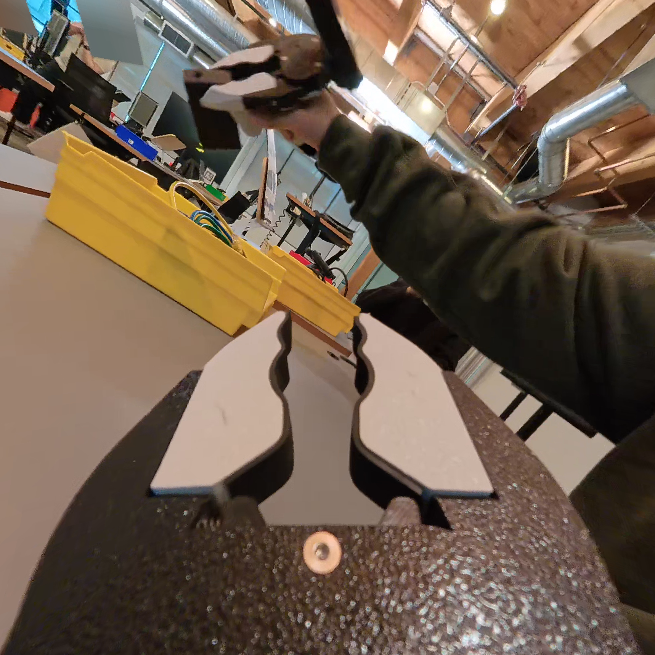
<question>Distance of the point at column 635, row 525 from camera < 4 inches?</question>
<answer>No</answer>
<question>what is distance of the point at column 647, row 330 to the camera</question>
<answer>30 centimetres</answer>
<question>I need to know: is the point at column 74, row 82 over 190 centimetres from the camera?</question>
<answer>Yes</answer>
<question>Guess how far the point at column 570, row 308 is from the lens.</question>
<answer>34 centimetres</answer>
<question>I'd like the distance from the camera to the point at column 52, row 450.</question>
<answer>15 centimetres</answer>
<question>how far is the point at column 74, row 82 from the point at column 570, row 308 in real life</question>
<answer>477 centimetres</answer>
